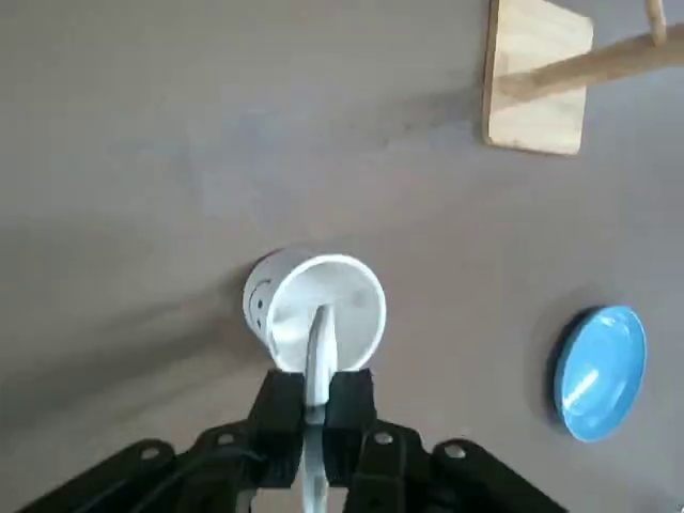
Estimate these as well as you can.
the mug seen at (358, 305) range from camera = 335 mm
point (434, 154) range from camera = 427 mm
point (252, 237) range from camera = 351 mm
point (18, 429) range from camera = 291 mm
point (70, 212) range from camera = 289 mm
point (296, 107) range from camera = 355 mm
